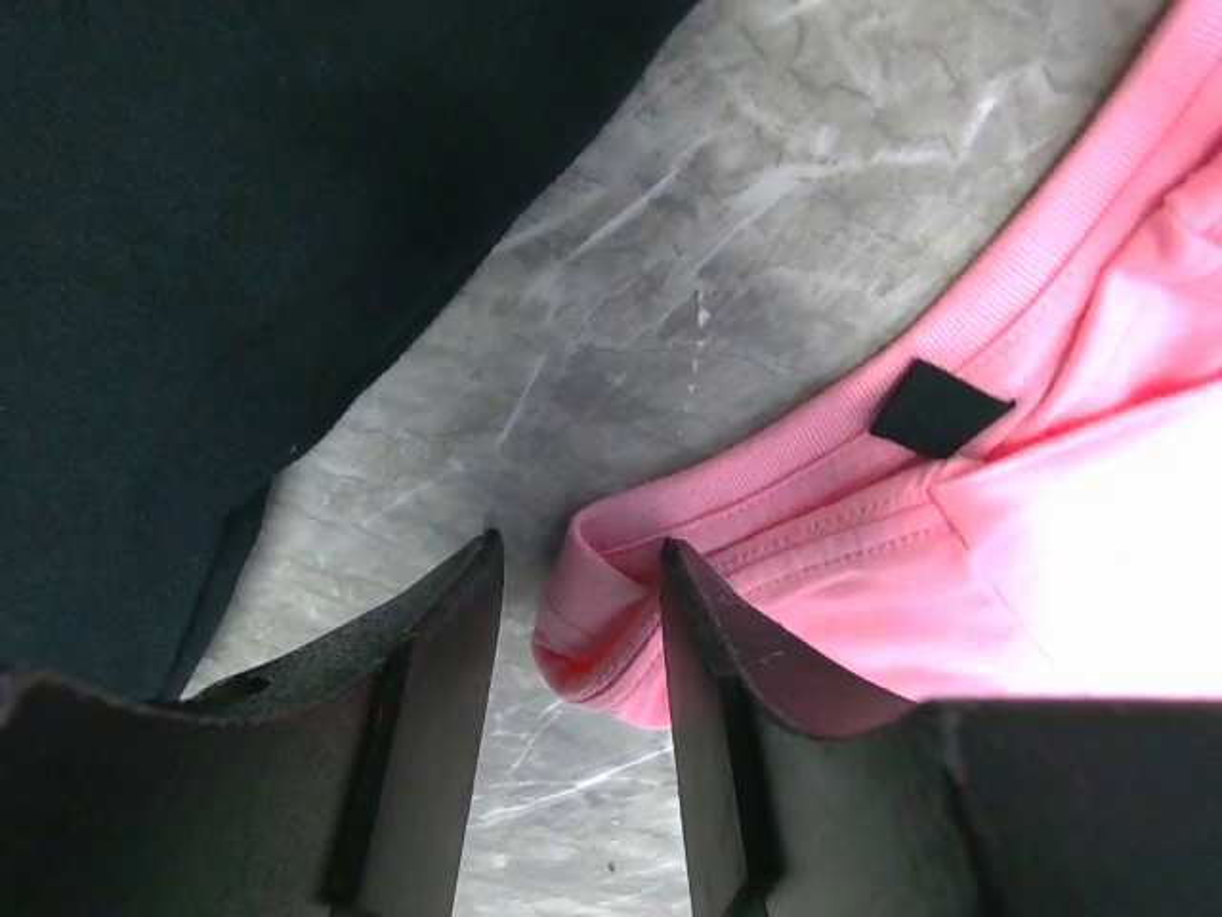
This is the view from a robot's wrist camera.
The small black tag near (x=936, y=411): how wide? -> about 1.8 cm
